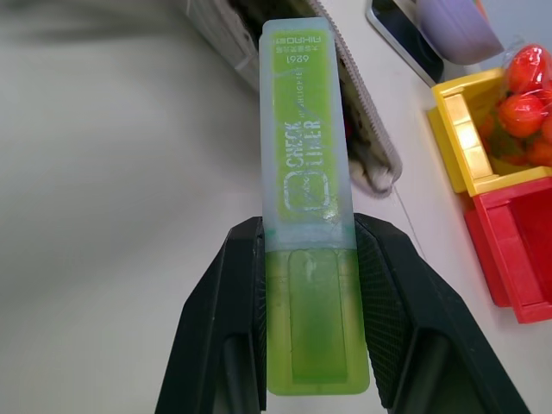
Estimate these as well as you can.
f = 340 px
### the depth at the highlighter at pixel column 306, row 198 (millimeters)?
It's 87 mm away.

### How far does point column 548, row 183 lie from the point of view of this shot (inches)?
Approximately 13.3 in.

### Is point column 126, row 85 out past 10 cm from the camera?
Yes.

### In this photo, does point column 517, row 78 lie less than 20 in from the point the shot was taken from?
Yes.

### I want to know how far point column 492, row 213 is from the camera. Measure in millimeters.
Approximately 337 mm.

